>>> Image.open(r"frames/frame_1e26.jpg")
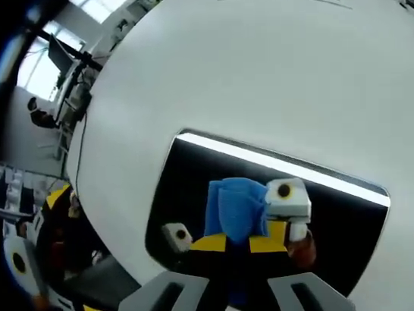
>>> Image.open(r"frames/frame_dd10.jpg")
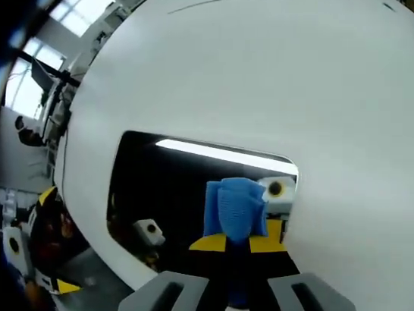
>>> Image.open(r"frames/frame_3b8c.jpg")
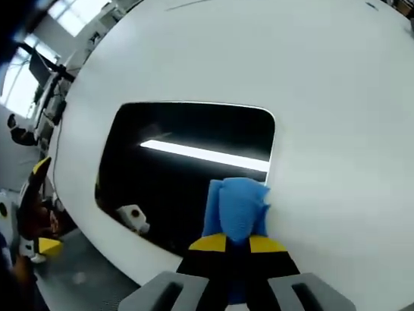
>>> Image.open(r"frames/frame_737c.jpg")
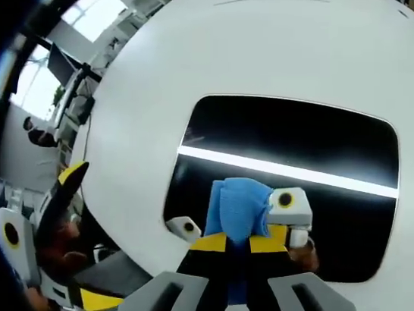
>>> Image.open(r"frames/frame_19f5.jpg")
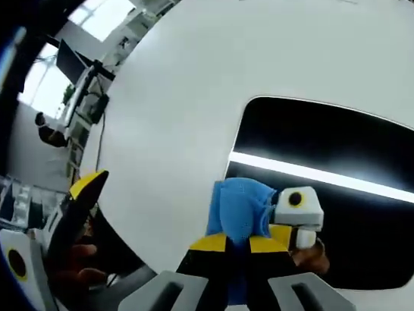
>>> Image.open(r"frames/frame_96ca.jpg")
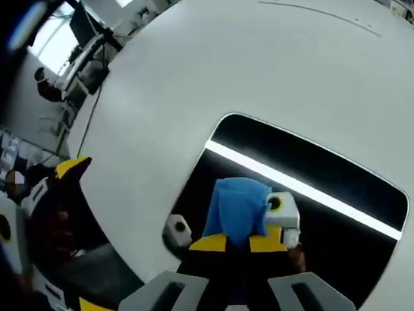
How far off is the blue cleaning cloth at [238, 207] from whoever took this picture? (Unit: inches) 4.0 inches.
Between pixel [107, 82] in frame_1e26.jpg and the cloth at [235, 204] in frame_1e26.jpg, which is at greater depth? Pixel [107, 82] in frame_1e26.jpg.
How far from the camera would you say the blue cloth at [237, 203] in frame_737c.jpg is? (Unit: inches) 3.9 inches.
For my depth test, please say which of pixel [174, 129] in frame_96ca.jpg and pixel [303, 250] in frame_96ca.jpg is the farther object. Pixel [174, 129] in frame_96ca.jpg.
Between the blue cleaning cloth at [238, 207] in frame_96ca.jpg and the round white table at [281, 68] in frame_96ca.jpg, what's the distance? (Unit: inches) 6.7 inches.
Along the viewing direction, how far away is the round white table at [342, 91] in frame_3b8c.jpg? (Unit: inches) 4.7 inches.
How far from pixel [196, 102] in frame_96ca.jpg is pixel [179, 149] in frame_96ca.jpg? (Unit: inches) 2.4 inches.
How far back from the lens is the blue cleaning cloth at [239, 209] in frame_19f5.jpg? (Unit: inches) 3.9 inches.
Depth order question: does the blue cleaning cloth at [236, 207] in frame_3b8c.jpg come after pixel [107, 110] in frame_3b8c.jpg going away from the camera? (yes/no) No.
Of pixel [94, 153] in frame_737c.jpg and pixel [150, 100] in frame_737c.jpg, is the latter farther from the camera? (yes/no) No.
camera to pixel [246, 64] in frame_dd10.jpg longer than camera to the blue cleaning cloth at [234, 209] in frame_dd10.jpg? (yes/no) Yes.
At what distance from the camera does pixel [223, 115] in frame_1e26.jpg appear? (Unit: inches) 6.3 inches.
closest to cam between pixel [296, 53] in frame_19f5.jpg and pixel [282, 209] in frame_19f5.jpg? Pixel [282, 209] in frame_19f5.jpg.
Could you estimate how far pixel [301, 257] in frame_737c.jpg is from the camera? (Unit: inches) 3.6 inches.
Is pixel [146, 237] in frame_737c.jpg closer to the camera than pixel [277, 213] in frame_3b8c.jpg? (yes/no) No.
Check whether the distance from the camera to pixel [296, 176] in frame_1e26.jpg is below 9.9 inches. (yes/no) Yes.
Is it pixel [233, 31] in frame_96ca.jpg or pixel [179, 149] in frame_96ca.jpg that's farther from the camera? Pixel [233, 31] in frame_96ca.jpg.
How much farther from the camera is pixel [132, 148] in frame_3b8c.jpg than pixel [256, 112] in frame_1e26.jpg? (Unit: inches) 1.6 inches.
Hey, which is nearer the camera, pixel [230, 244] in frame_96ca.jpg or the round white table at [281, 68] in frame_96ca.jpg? Pixel [230, 244] in frame_96ca.jpg.
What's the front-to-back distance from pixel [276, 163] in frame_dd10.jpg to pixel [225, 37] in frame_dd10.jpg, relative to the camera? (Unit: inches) 2.5 inches.
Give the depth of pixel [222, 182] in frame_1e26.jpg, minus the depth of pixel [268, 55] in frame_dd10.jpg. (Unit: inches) -1.6 inches.
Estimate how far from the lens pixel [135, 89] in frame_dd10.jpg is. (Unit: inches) 9.3 inches.
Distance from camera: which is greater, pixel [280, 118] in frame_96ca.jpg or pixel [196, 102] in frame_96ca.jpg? Pixel [196, 102] in frame_96ca.jpg.
